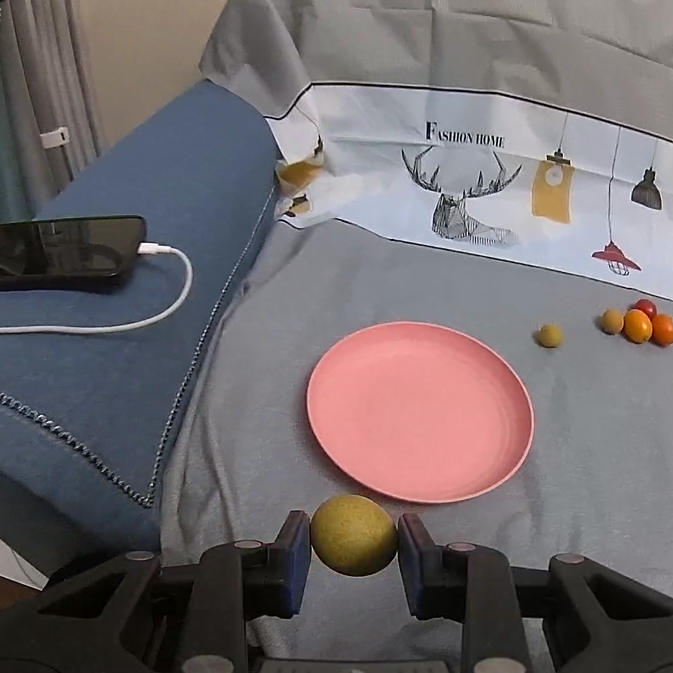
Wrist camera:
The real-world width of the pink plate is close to 200 mm.
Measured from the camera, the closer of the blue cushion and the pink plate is the blue cushion.
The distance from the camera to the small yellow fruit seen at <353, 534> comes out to 131 mm.
